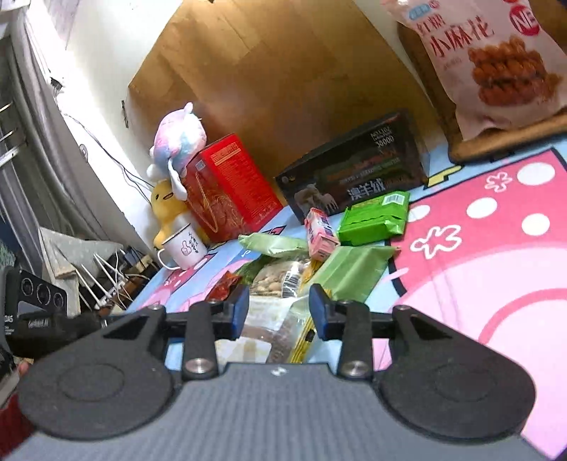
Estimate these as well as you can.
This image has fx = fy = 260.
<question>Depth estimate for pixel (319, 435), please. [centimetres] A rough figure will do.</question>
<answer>The depth is 4 cm.</answer>
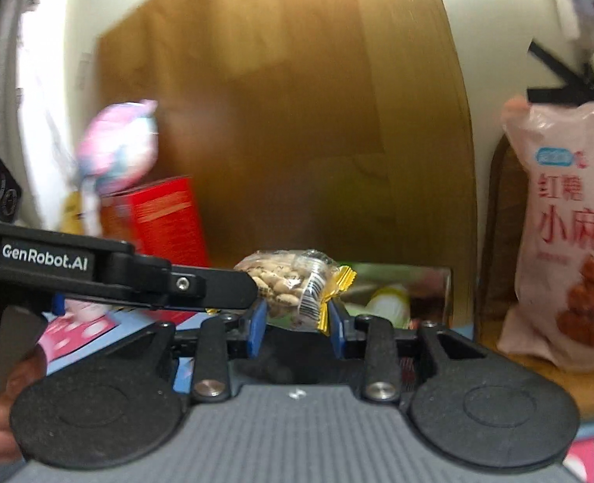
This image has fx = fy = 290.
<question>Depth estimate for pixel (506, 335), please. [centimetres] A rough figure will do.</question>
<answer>The depth is 23 cm.</answer>
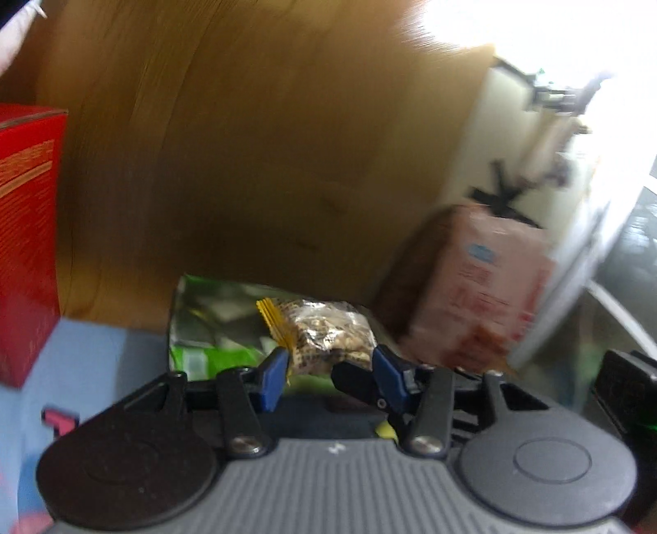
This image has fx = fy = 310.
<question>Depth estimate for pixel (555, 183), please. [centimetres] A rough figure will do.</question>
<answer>The depth is 33 cm.</answer>
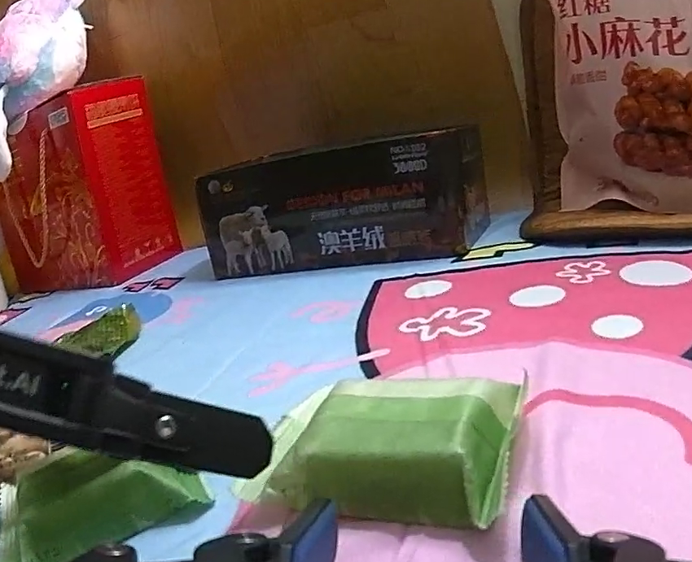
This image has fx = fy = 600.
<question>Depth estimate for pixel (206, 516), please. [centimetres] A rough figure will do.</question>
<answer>The depth is 20 cm.</answer>
